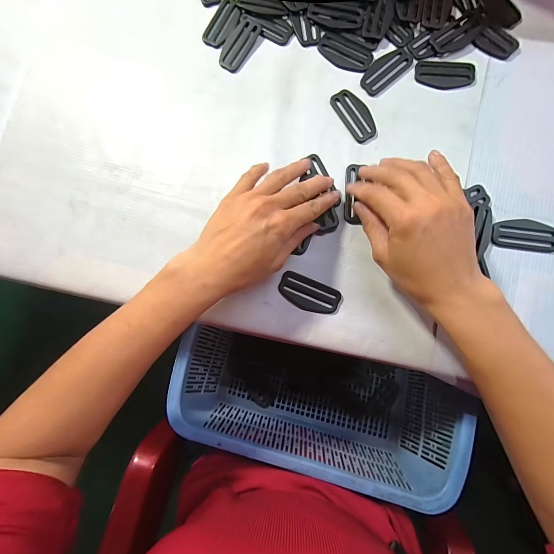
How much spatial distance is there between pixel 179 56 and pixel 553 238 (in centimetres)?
43.0

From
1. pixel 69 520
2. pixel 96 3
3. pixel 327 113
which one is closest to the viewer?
pixel 69 520

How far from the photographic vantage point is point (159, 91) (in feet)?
1.025

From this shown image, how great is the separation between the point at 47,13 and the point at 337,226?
43.3 cm

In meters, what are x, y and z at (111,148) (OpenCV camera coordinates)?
(-0.180, -0.140, 0.305)

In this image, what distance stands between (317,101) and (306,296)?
20.7 centimetres

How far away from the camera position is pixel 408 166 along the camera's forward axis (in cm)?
23.4

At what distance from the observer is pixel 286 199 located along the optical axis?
0.775 feet

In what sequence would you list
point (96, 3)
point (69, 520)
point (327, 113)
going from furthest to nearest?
point (96, 3), point (327, 113), point (69, 520)

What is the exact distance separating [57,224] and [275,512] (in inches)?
13.73

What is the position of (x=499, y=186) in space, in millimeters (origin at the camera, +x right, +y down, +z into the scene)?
(219, -89, 276)

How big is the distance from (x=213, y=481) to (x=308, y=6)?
1.742 ft

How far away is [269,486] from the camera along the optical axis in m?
0.293

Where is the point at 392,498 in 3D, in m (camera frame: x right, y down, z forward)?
(0.127, 0.244, 0.308)

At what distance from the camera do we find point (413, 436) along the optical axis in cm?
38.6

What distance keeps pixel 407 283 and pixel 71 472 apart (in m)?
0.319

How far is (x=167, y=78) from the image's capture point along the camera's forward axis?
31.4cm

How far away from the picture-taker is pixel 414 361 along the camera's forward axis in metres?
0.264

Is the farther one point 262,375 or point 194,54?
point 262,375

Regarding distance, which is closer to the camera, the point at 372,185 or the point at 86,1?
the point at 372,185

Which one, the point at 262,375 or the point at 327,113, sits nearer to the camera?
the point at 327,113

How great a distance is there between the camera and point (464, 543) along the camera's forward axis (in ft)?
1.289

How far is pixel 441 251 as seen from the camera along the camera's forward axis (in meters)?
0.204
